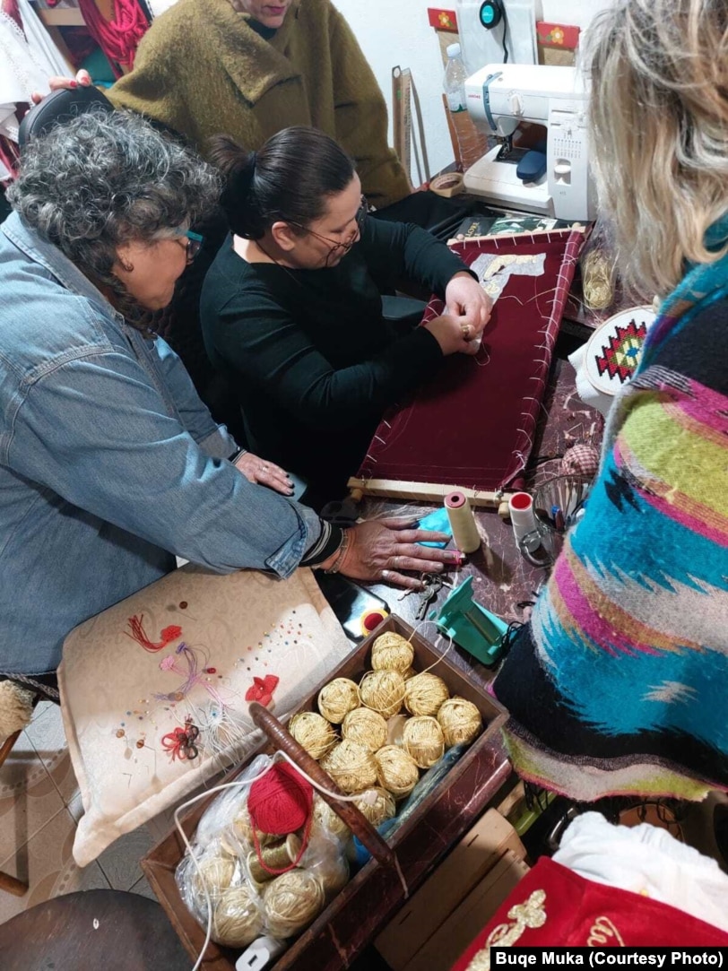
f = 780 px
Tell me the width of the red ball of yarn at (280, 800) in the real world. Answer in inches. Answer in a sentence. Side to side, the width of the red ball of yarn at (280, 800) is about 3.0 in.
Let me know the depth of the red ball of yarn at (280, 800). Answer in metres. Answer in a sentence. The z-distance from the camera to the red ball of yarn at (280, 800) is 0.908 m.
